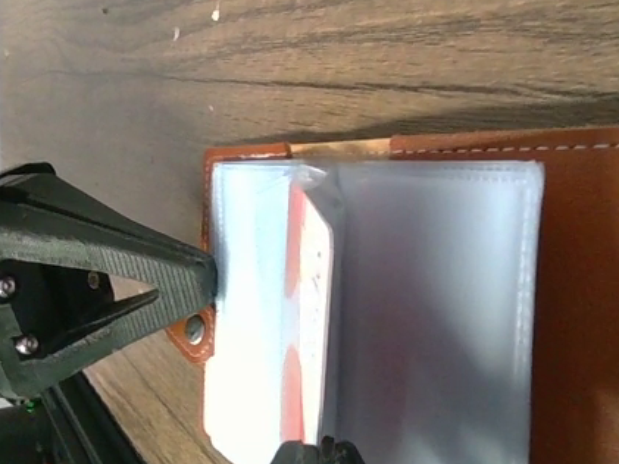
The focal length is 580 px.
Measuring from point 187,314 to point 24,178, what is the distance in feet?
0.25

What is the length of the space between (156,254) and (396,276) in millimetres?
89

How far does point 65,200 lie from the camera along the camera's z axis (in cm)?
18.8

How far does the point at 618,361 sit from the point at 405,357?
3.6 cm

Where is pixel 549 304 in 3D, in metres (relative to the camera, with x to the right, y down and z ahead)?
(0.039, 0.012, 0.092)

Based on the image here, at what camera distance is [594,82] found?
0.09 m

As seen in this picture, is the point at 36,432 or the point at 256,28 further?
the point at 36,432

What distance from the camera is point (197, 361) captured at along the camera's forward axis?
0.19 meters

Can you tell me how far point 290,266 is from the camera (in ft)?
0.42

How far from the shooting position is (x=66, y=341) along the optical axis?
18.8 cm

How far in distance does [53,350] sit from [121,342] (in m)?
0.02

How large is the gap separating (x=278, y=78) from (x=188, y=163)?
6.6 cm

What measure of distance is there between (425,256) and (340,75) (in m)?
0.06

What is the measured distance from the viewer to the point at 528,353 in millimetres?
86

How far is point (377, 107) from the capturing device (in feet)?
0.44

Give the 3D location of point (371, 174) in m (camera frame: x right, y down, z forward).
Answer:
(0.012, -0.011, 0.113)

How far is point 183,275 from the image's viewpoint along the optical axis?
171mm

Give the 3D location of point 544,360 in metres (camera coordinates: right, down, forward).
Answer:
(0.039, 0.021, 0.092)

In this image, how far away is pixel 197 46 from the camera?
20.8 centimetres

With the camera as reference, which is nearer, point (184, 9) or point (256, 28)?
point (256, 28)

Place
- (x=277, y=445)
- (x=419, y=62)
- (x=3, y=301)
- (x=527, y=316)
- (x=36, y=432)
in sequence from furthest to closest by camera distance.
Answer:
1. (x=36, y=432)
2. (x=3, y=301)
3. (x=277, y=445)
4. (x=419, y=62)
5. (x=527, y=316)

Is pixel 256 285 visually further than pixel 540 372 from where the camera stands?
Yes

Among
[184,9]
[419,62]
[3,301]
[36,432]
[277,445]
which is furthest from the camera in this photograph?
[36,432]
